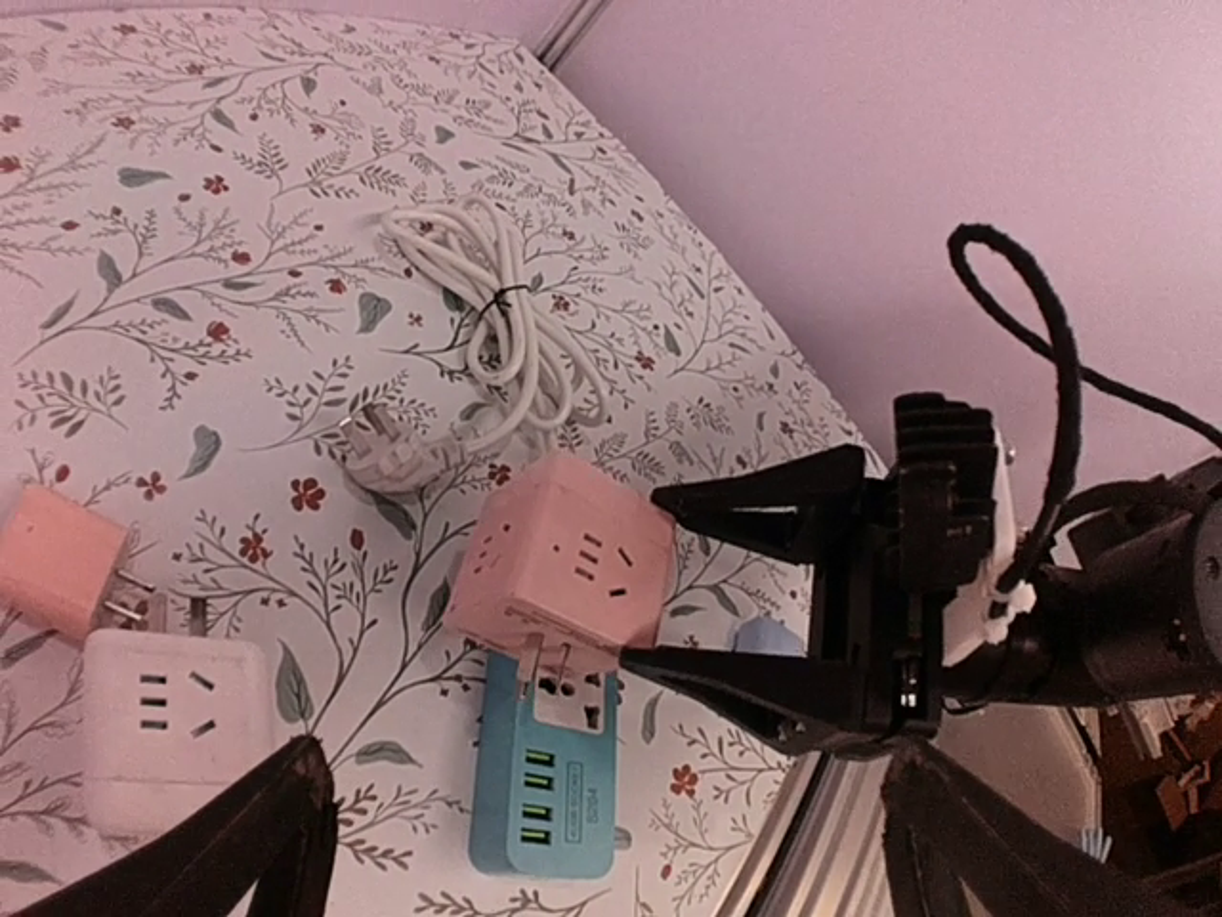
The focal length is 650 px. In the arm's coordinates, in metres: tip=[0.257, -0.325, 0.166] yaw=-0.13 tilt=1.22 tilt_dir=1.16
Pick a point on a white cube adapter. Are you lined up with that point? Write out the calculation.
White cube adapter: pixel (176, 705)
Spot straight below the gripper: (332, 828)
Error right in the picture ~ -0.065 m
Error up in the picture ~ 0.018 m
Picture right, in the arm's axes = (cos(yaw), sin(yaw)) = (cos(-0.13), sin(-0.13)) = (0.992, -0.130)
Picture up, in the arm's axes = (-sin(yaw), cos(yaw)) = (0.130, 0.992)
Move = error right * picture right + error up * picture up = -0.065 * (0.992, -0.130) + 0.018 * (0.130, 0.992) = (-0.062, 0.026) m
Goal = tip + move = (0.257, -0.325) + (-0.062, 0.026) = (0.195, -0.299) m
Length of the move = sqrt((-0.062)**2 + 0.026**2) = 0.067 m
Lined up (within 0.02 m)? 0.067 >= 0.02, so no
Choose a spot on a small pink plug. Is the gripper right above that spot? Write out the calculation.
Small pink plug: pixel (62, 553)
Spot straight below the gripper: (332, 828)
Error right in the picture ~ -0.119 m
Error up in the picture ~ 0.056 m
Picture right, in the arm's axes = (cos(yaw), sin(yaw)) = (cos(-0.13), sin(-0.13)) = (0.992, -0.130)
Picture up, in the arm's axes = (-sin(yaw), cos(yaw)) = (0.130, 0.992)
Move = error right * picture right + error up * picture up = -0.119 * (0.992, -0.130) + 0.056 * (0.130, 0.992) = (-0.111, 0.071) m
Goal = tip + move = (0.257, -0.325) + (-0.111, 0.071) = (0.146, -0.254) m
Length of the move = sqrt((-0.111)**2 + 0.071**2) = 0.132 m
Lined up (within 0.02 m)? 0.132 >= 0.02, so no
